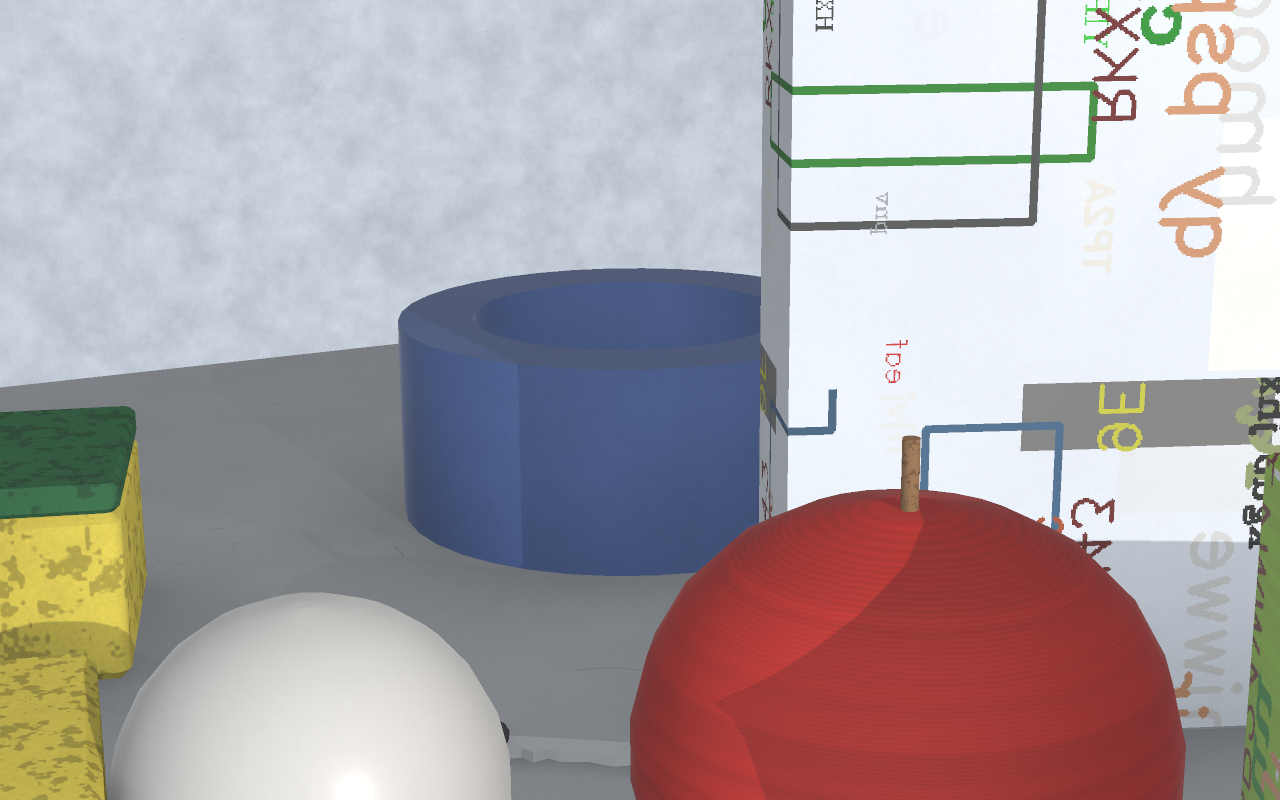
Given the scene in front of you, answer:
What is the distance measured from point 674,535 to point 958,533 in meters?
0.194

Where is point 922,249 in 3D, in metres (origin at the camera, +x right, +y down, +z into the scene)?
(0.049, -0.026, 0.360)

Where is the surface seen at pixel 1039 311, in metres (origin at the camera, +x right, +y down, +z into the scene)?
(0.070, -0.015, 0.364)

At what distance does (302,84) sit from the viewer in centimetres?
289.4

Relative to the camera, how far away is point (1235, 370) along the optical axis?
37.0 centimetres

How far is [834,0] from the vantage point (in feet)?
1.140

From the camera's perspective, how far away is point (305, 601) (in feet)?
0.964

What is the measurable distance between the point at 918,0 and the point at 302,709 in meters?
0.158

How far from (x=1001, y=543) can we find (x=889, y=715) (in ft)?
0.106

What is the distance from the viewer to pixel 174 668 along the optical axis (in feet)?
0.945

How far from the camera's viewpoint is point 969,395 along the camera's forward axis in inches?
14.46

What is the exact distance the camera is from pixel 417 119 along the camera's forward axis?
2941 millimetres

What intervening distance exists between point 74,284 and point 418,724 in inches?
107.36

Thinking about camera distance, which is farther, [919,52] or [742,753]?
[919,52]

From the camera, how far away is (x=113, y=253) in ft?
9.499

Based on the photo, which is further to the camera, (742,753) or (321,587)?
(321,587)

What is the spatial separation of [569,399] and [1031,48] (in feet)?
0.489

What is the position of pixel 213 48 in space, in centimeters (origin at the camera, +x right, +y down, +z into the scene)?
(-58.3, -48.0, 285.5)

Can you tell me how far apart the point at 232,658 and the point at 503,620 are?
16.5 cm

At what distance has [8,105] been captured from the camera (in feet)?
9.236

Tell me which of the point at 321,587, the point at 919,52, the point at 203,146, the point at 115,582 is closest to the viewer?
the point at 919,52

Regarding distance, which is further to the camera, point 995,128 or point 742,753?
point 995,128

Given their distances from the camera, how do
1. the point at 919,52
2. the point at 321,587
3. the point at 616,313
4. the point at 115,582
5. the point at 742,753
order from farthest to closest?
the point at 616,313 → the point at 321,587 → the point at 115,582 → the point at 919,52 → the point at 742,753
